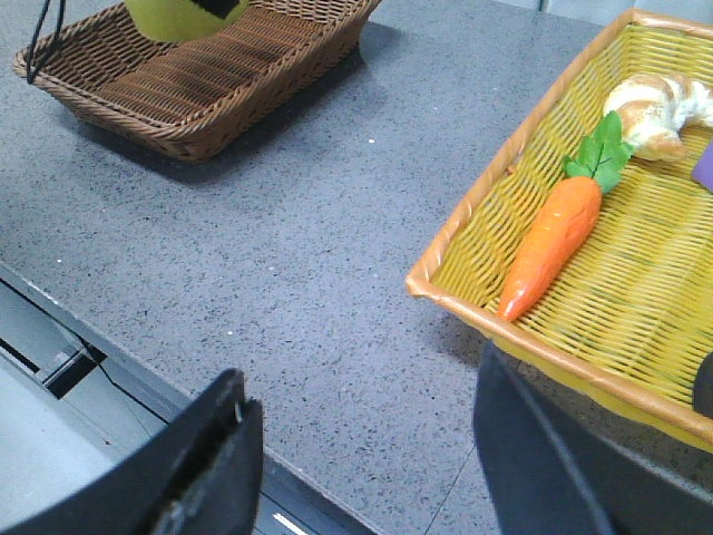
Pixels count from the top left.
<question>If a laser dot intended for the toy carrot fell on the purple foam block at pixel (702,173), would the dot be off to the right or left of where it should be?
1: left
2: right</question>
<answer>2</answer>
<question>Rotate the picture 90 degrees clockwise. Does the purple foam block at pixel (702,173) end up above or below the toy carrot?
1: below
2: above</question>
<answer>1</answer>
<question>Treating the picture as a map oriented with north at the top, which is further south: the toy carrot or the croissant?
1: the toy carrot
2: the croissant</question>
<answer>1</answer>
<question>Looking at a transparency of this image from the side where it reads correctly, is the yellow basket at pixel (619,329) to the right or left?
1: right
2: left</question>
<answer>1</answer>
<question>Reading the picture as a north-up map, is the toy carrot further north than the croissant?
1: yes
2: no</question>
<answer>2</answer>
